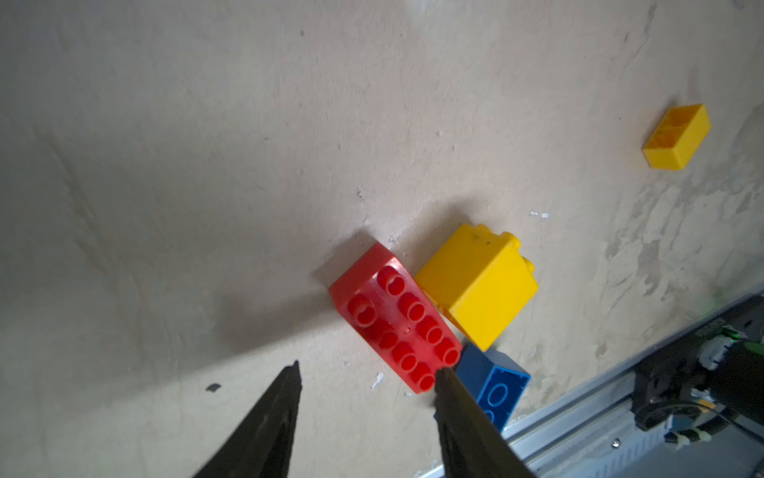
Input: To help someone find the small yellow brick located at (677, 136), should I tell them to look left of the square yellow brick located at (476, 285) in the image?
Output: No.
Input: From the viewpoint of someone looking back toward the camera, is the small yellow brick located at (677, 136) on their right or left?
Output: Left.
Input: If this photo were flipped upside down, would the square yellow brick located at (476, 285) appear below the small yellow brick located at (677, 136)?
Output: No.
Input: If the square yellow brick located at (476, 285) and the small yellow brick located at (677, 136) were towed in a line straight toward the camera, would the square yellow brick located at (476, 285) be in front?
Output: Yes.
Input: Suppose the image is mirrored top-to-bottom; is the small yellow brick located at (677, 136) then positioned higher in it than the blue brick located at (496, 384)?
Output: No.
